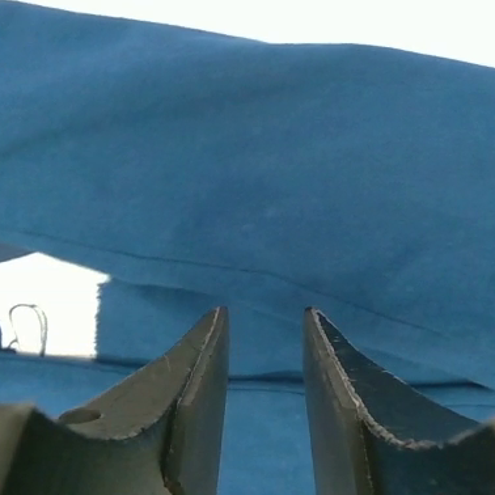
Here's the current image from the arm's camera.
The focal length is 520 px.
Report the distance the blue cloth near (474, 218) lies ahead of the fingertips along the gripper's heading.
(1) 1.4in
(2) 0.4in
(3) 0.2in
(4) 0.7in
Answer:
(1)
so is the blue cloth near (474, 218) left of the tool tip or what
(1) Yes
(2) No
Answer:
(2)
